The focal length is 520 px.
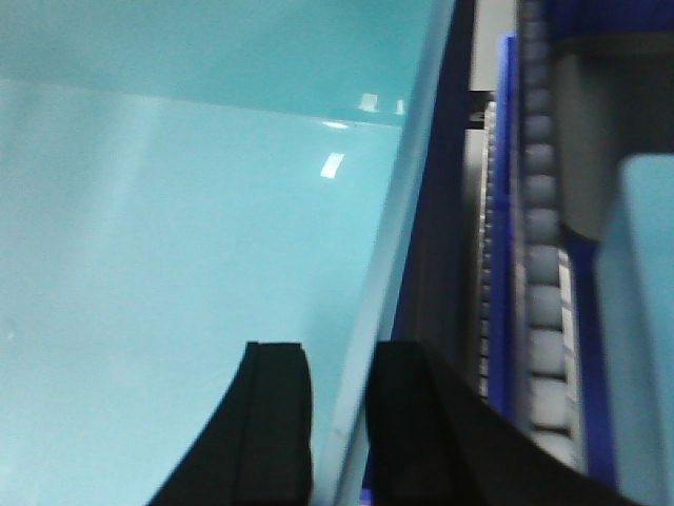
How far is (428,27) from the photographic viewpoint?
177mm

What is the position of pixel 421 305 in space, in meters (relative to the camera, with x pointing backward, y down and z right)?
(-0.300, 0.040, 0.049)

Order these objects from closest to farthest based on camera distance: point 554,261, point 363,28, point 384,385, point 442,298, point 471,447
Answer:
point 471,447 → point 384,385 → point 363,28 → point 442,298 → point 554,261

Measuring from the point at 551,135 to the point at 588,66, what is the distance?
0.105 m

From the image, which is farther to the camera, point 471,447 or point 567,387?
point 567,387

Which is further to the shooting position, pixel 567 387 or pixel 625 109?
pixel 625 109

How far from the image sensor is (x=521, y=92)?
486 millimetres

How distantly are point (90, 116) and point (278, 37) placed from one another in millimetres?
100

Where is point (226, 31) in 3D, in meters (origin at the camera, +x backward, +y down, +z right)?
(-0.206, -0.080, -0.043)

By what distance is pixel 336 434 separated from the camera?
101 mm

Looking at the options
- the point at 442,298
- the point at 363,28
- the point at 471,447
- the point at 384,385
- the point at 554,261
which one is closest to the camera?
the point at 471,447

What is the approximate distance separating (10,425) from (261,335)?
0.329 ft

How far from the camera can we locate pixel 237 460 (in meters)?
0.078

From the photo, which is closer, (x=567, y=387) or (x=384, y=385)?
(x=384, y=385)

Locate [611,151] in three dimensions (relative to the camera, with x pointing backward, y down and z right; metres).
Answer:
(-0.454, -0.073, 0.238)

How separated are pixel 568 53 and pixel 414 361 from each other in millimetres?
501

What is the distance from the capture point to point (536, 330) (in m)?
0.372

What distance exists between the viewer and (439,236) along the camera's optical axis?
12.71 inches

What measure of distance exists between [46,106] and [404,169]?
7.50 inches

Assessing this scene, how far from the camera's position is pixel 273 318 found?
21.8 cm

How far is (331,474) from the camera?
0.095 meters

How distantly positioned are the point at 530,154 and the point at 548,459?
0.403 m

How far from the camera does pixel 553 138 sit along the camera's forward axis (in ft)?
1.482
